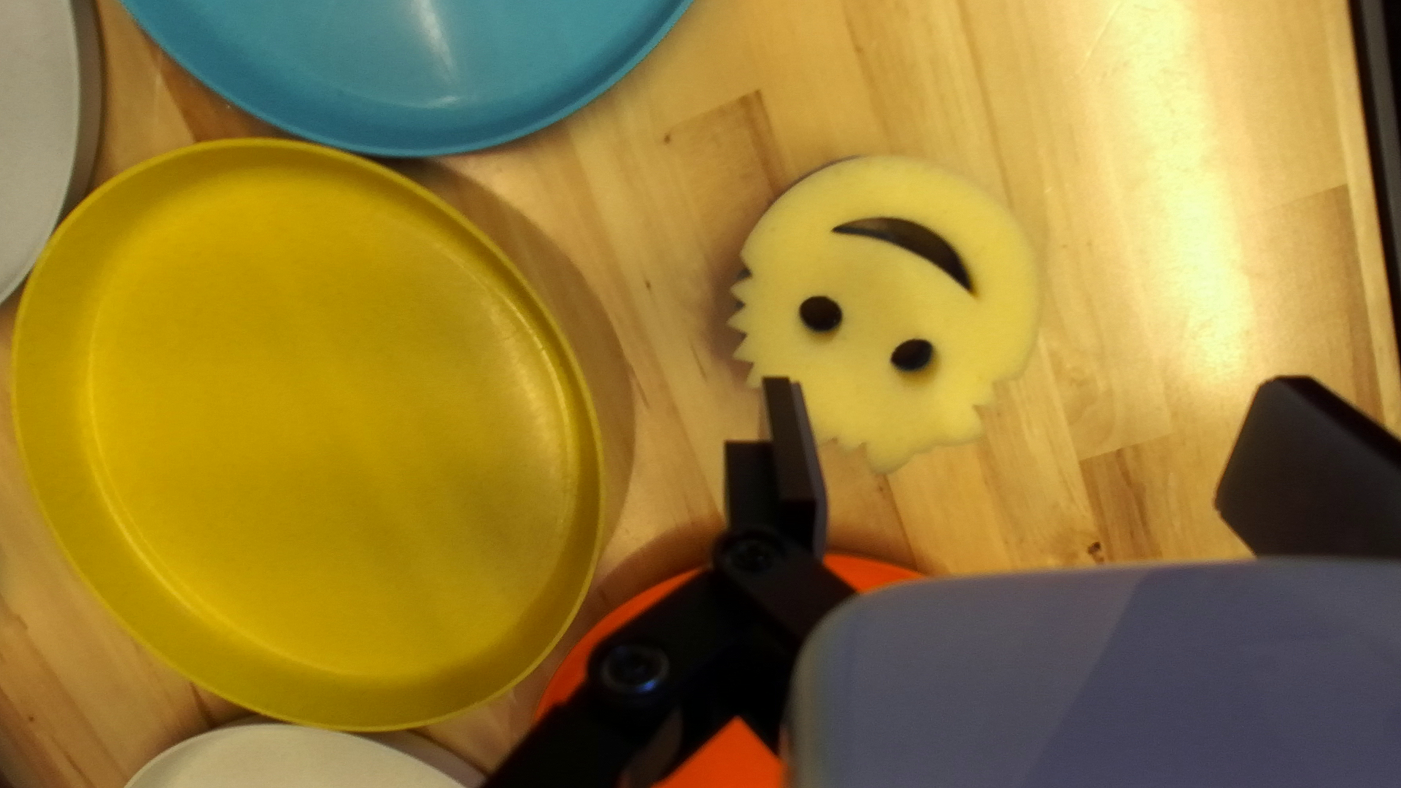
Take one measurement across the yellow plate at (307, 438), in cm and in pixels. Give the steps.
True size ≈ 25.0 cm
Edge pixels: (94, 191), (523, 678)
Size in the image = √((523 − 94)² + (678 − 191)²) = 649 px
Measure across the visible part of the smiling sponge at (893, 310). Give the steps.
True size ≈ 9.8 cm
Edge pixels: (756, 225), (1006, 380)
Size in the image = √((1006 − 756)² + (380 − 225)²) = 294 px
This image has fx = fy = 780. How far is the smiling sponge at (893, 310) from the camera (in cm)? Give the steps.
Depth = focal length × true size ÷ size in the image = 780 × 9.8 ÷ 294 = 26.0 cm
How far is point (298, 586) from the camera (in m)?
0.359
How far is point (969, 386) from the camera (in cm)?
26.1
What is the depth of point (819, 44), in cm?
27.0
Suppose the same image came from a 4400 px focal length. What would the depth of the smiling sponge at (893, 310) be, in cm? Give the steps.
Depth = focal length × true size ÷ size in the image = 4400 × 9.8 ÷ 294 = 146.7 cm
